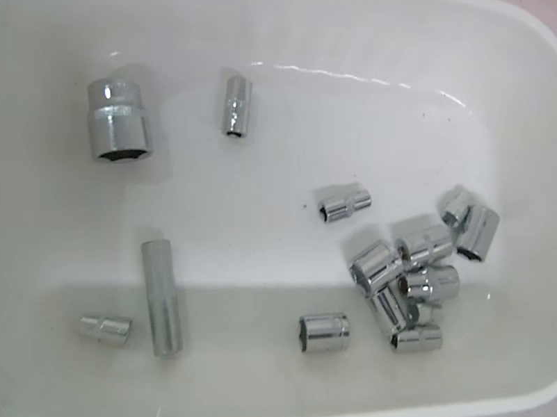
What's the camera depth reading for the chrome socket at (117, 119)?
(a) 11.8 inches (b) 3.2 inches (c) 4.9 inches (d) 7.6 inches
(d)
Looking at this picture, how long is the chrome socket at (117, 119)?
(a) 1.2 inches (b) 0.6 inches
(a)
